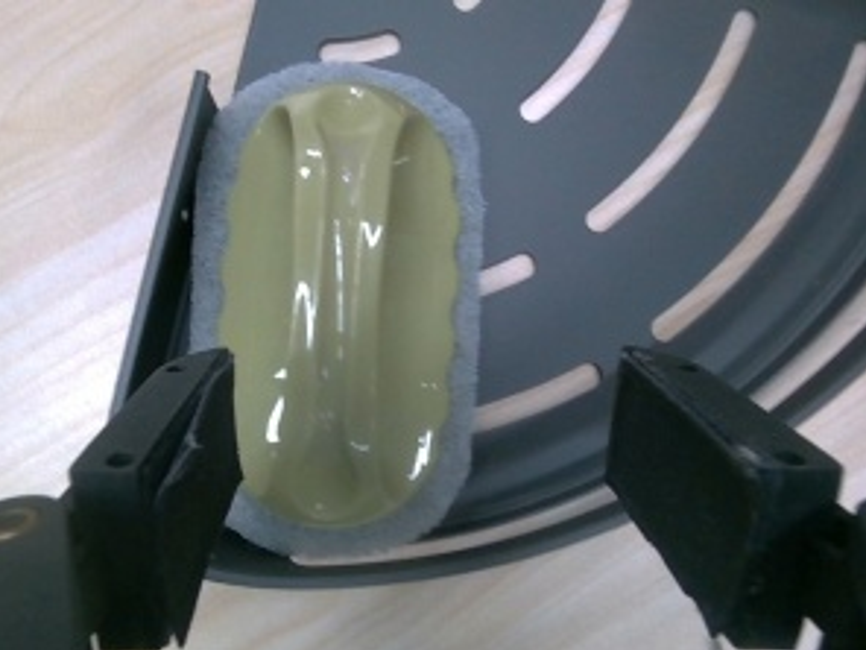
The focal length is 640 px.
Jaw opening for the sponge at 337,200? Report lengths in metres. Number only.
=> 0.08
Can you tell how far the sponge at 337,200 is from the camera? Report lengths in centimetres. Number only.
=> 15
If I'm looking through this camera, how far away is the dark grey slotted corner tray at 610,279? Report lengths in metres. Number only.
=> 0.20
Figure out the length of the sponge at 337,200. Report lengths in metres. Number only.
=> 0.13
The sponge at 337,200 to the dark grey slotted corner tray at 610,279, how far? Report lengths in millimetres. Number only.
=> 97
